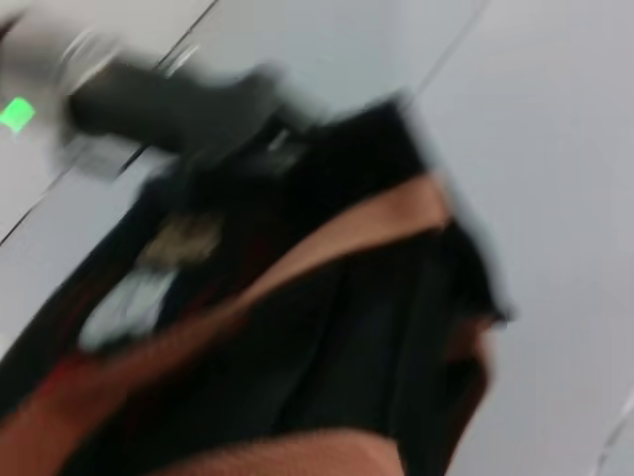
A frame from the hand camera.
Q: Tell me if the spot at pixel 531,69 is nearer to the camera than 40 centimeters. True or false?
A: False.
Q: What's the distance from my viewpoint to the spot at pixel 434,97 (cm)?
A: Roughly 78.2 centimeters from the viewpoint.
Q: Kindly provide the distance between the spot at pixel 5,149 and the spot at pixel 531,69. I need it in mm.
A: Estimated: 683 millimeters.
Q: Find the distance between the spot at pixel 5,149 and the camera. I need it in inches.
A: 30.7 inches or so.
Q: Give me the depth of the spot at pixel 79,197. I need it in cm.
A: I'd say 83.7 centimeters.
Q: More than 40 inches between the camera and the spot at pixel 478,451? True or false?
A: False.
